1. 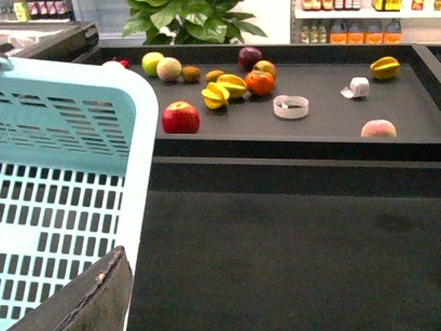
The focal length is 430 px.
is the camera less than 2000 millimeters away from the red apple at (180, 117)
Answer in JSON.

{"value": true}

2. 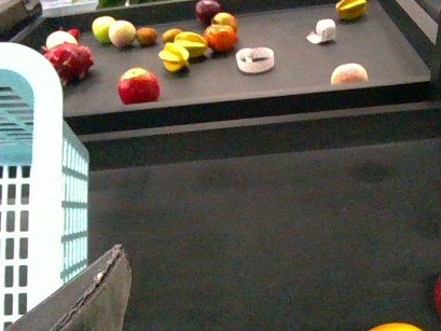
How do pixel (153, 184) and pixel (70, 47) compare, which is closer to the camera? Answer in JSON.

{"value": "pixel (153, 184)"}

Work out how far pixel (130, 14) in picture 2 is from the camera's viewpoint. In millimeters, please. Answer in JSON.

{"value_mm": 1475}

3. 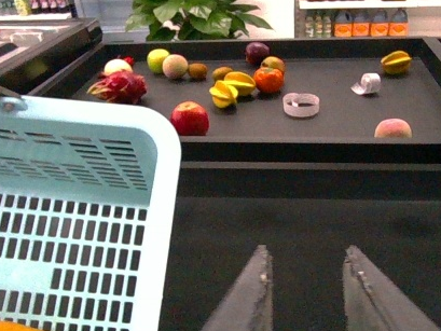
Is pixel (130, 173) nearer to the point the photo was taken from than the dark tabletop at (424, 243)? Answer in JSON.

{"value": true}

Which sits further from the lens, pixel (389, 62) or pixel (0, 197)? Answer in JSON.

{"value": "pixel (389, 62)"}

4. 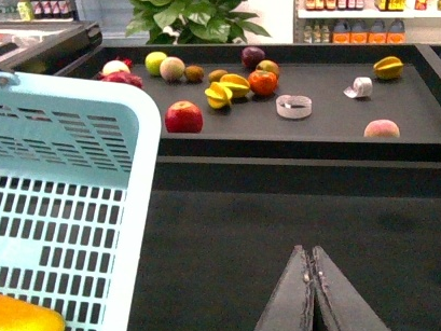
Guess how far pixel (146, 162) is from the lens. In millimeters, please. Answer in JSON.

{"value_mm": 325}

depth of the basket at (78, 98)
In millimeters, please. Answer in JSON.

{"value_mm": 354}

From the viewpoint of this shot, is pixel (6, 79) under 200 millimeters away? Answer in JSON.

{"value": false}

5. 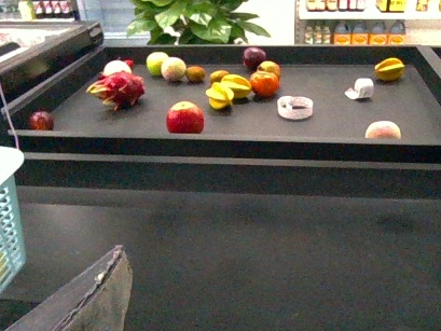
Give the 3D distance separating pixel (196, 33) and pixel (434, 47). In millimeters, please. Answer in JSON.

{"value_mm": 1184}

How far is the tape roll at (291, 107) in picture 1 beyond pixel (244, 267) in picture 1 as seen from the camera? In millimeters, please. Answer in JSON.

{"value_mm": 448}

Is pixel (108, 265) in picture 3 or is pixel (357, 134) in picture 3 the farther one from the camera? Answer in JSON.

{"value": "pixel (357, 134) in picture 3"}

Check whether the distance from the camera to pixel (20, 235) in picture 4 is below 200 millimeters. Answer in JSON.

{"value": false}

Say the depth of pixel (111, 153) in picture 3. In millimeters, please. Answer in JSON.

{"value_mm": 378}

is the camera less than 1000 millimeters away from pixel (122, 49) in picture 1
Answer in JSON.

{"value": false}

